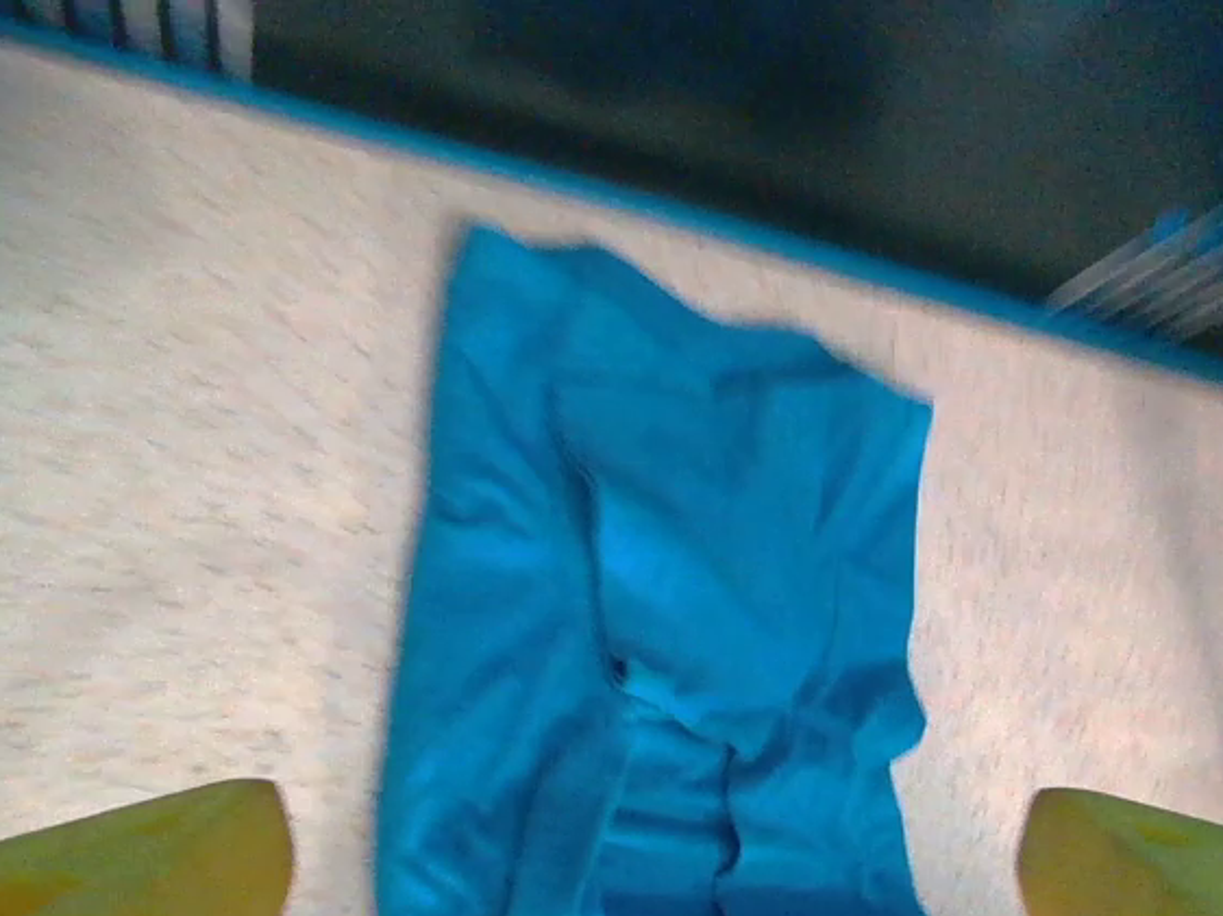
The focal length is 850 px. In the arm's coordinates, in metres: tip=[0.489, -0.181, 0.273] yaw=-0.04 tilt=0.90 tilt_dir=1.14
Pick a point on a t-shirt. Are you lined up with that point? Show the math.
T-shirt: at (684, 653)
Where the gripper would land, going straight down: (357, 815)
Gap right in the image ~ 0.127 m
Gap up in the image ~ 0.067 m
Image right, in the arm's axes = (cos(yaw), sin(yaw)) = (cos(-0.04), sin(-0.04)) = (0.999, -0.040)
Image up, in the arm's axes = (-sin(yaw), cos(yaw)) = (0.040, 0.999)
Move = gap right * image right + gap up * image up = 0.127 * (0.999, -0.040) + 0.067 * (0.040, 0.999) = (0.130, 0.062) m
Target = tip + move = (0.489, -0.181) + (0.130, 0.062) = (0.619, -0.119) m
Length of the move = sqrt(0.130**2 + 0.062**2) = 0.144 m
Lined up (within 0.02 m)? 0.144 >= 0.02, so no
